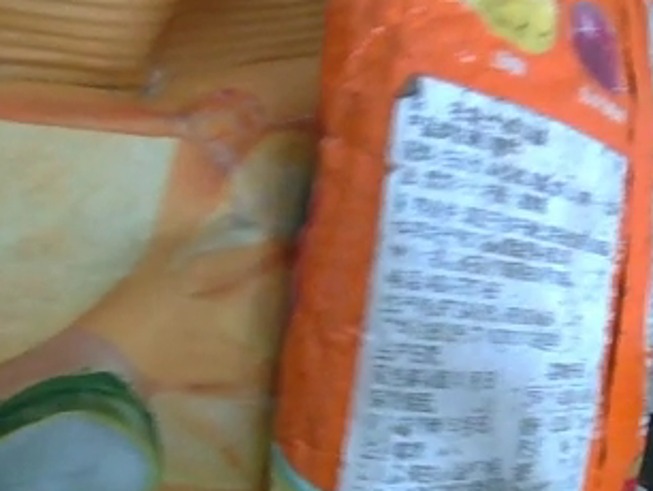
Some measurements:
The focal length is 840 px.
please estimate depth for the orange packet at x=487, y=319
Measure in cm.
9.5 cm
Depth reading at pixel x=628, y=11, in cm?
11.9 cm
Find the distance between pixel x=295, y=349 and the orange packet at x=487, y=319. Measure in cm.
2.2 cm
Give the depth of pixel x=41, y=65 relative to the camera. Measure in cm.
10.5 cm
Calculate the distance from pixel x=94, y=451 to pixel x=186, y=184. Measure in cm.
3.4 cm
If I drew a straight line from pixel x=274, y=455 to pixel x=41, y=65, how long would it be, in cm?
5.6 cm
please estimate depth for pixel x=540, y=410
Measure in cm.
10.6 cm
